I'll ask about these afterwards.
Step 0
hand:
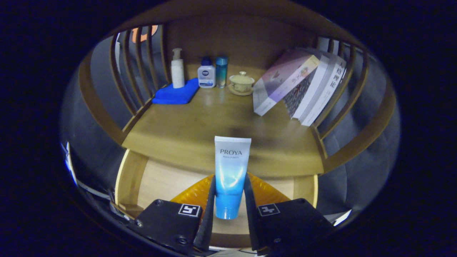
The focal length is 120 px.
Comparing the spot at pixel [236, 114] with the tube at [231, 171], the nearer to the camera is the tube at [231, 171].
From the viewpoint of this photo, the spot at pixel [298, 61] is 177 mm away.
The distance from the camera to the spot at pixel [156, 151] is 212 mm.
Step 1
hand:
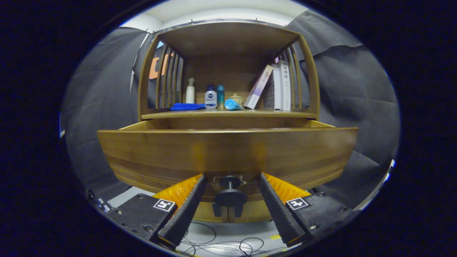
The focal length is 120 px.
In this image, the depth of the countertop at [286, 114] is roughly 276 mm.
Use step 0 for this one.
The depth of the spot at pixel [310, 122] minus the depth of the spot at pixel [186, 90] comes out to -54 mm.
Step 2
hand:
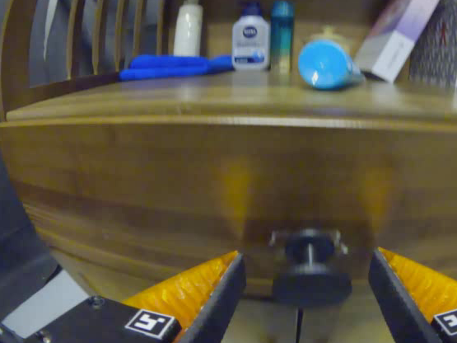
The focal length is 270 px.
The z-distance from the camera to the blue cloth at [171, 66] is 322 mm.
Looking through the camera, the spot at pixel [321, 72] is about 137 mm away.
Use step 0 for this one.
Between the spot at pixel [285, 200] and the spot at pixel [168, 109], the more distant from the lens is the spot at pixel [168, 109].
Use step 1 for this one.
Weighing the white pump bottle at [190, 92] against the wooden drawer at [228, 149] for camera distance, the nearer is the wooden drawer.
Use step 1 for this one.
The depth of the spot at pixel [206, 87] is 583 mm.
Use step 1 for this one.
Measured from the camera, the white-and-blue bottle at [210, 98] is 560 mm away.
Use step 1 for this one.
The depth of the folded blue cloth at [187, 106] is 463 mm.
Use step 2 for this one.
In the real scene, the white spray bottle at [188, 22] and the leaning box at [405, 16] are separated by 332 mm, point to point.
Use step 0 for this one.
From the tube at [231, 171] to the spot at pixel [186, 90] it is 336 mm.
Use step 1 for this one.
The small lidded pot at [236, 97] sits 526 mm from the camera.
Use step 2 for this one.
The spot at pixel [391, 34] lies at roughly 217 mm from the camera.
